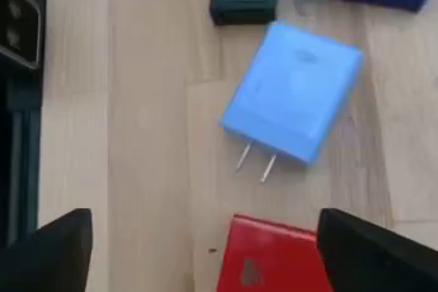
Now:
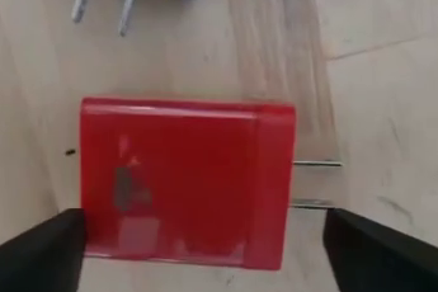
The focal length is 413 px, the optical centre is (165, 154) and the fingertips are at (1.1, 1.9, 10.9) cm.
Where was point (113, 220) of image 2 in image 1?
[236, 291]
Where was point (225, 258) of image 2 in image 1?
out of view
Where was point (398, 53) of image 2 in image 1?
out of view
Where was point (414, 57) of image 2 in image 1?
out of view
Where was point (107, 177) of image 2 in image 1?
[239, 263]
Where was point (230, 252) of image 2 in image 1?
out of view
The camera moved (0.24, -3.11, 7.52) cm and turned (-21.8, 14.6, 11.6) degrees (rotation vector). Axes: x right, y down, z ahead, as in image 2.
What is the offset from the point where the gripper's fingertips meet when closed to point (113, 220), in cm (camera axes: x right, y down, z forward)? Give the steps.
Match in image 1: (236, 291)
Lens distortion: small
Corrected for the turn = (236, 291) rotated by (21.8, -14.6, -11.6) degrees = (138, 123)
Parallax in y = 123 - 220 = -97 px
Pixels from centre = 123 - 154 = -31 px
Depth = (focal length * move down - pixels from centre * move ahead) / parallax = (413 * (-3.11) - (-31) * 7.52) / (-97) = (-1284.43 - (-233.12)) / (-97) = -1051.31 / (-97) = 10.8 cm
Right of the camera = (x - centre x) * depth / focal length = (113 - 165) * 10.8 / 413 = -1.4 cm
Down from the camera = (y - centre y) * depth / focal length = (220 - 154) * 10.8 / 413 = 1.7 cm
Offset = (right, down, depth) - fingertips = (-1.4, 1.7, 10.8) - (1.1, 1.9, 10.9) = (-2.5, -0.2, -0.1) cm
Between the fingers? maybe
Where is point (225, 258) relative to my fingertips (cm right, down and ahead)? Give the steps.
Match in image 1: out of view, so can't triangulate
Estimated depth: about 10.6 cm
Right of the camera = (x - centre x) * depth / focal length = (225 - 165) * 10.6 / 413 = 1.5 cm
Down from the camera = (y - centre y) * depth / focal length = (258 - 154) * 10.6 / 413 = 2.7 cm
Offset = (right, down, depth) - fingertips = (1.5, 2.7, 10.6) - (1.1, 1.9, 10.9) = (0.4, 0.8, -0.3) cm
Between the fingers? yes
